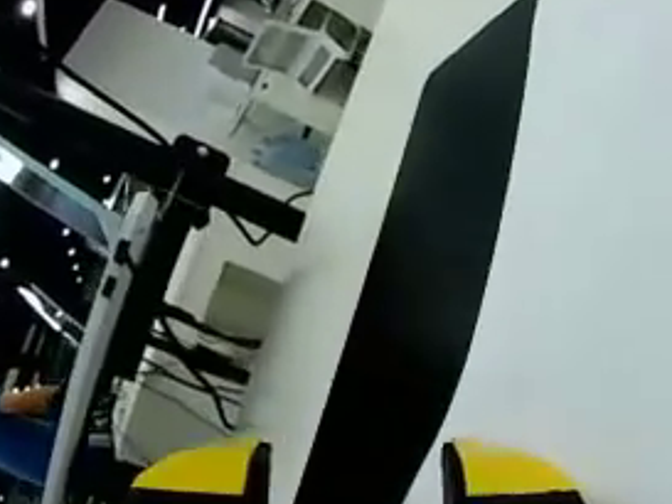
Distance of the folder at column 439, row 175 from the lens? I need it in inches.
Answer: 9.6 in
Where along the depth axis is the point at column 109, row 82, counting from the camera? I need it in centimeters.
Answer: 397.4 cm
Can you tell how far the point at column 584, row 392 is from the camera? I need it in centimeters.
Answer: 11.0 cm
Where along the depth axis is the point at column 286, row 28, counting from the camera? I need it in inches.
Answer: 112.1 in
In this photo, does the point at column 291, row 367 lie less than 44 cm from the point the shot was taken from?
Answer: Yes
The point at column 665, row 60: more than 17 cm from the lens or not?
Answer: No
